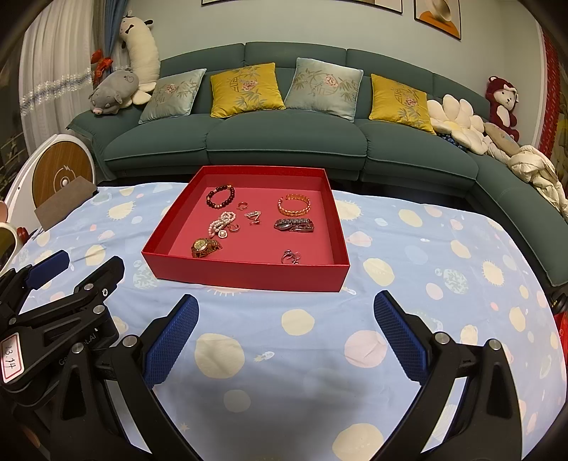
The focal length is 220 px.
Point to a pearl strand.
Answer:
(221, 222)

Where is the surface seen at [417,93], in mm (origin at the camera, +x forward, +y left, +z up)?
(1007, -858, 884)

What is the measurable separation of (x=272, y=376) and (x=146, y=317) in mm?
157

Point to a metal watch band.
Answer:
[295, 225]

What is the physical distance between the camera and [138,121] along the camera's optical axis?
1.094 meters

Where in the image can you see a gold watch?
(205, 245)

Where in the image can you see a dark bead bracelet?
[221, 197]

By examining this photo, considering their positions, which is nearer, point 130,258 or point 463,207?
point 130,258

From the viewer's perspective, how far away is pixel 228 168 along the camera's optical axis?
0.398 meters

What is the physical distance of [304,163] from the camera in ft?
2.900

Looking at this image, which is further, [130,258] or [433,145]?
[433,145]

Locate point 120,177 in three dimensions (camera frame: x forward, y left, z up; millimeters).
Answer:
(1012, 982, 318)

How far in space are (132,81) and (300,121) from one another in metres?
1.181

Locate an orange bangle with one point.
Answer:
(294, 205)

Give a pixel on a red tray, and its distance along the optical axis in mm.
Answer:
(245, 277), 229 mm

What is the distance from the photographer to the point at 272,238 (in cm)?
31.7

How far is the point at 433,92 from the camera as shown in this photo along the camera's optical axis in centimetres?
108.6

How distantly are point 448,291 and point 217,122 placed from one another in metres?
1.116

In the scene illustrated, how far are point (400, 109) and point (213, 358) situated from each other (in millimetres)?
1368

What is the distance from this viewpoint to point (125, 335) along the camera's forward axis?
180 mm

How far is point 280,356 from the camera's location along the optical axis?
0.611 feet

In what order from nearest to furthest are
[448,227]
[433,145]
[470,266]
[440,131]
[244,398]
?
[244,398]
[470,266]
[448,227]
[433,145]
[440,131]

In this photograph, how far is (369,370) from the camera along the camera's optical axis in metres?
0.171
